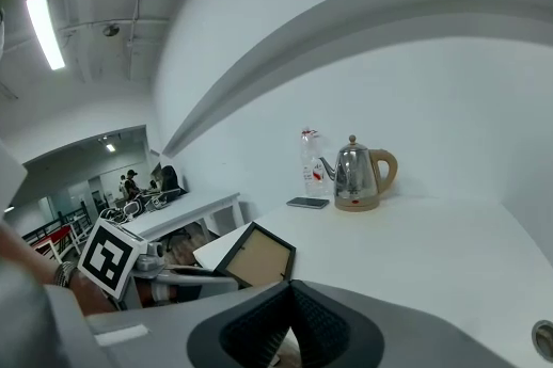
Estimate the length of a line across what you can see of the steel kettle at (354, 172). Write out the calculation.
Actual size ≈ 22.3 cm
Opposite edges: (337, 207), (367, 148)
Size in the image = √((367 - 337)² + (207 - 148)²) = 66 px
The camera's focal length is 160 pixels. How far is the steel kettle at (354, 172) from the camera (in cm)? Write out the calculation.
Depth = focal length × actual size / size in the image = 160 × 22.3 / 66 = 54.1 cm
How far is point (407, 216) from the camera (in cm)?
41.0
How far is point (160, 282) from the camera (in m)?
0.14
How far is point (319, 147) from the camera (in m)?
0.72
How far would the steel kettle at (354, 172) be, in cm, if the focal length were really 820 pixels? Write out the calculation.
Depth = focal length × actual size / size in the image = 820 × 22.3 / 66 = 277.1 cm
